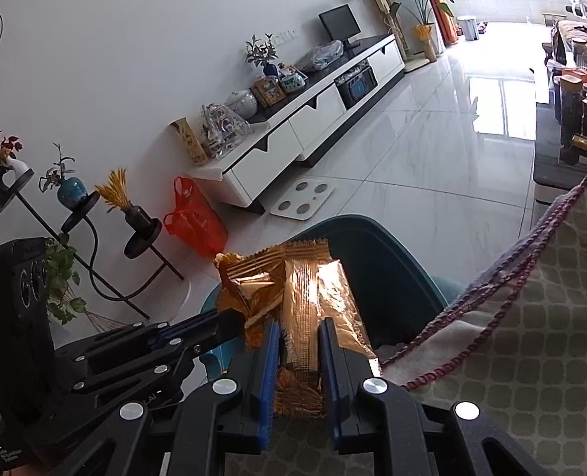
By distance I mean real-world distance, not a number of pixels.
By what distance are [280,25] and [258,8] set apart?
20.0 centimetres

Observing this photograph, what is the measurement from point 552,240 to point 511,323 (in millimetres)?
48

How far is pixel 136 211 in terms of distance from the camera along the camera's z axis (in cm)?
119.5

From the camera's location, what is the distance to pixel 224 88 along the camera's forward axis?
5.038ft

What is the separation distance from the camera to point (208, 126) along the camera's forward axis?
1429 mm

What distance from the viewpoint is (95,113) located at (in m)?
1.129

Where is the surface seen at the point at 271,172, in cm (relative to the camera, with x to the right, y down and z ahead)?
(-11.2, -32.8, 150.4)

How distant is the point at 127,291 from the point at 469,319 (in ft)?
5.225

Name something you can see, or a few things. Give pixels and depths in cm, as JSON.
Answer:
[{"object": "crumpled gold foil wrapper", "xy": [301, 291], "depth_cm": 13.8}]

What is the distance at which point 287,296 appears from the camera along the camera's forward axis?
0.444 feet

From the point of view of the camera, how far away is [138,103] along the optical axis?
1.257 m

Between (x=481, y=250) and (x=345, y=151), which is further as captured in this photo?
(x=345, y=151)

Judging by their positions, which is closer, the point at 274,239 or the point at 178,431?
the point at 178,431

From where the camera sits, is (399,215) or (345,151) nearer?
(399,215)

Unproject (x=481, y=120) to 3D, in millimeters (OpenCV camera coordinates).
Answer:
(1034, -660, 1362)

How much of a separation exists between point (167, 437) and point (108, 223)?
1.461 metres

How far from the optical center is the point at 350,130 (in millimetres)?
1821

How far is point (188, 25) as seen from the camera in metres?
1.293
